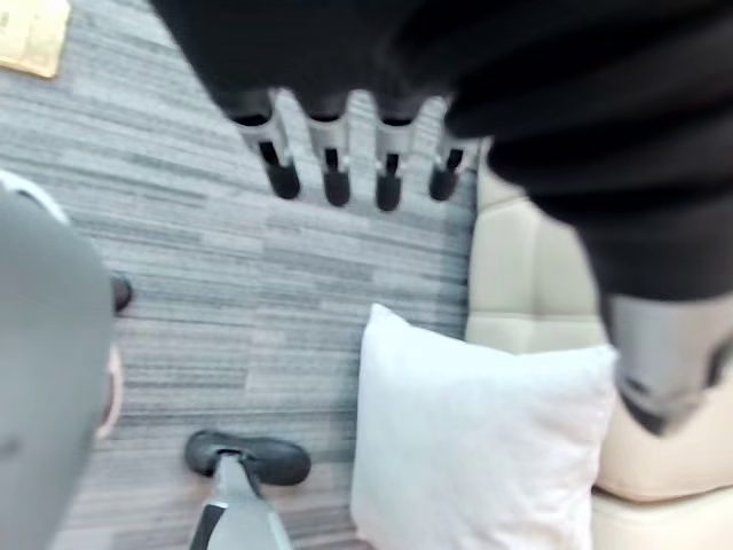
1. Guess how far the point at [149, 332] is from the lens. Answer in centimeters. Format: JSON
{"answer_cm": 50.8}
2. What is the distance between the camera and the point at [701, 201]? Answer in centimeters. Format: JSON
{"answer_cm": 9.2}
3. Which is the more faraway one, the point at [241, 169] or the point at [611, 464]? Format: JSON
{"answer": "point at [241, 169]"}
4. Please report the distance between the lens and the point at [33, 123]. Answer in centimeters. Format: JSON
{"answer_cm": 46.1}
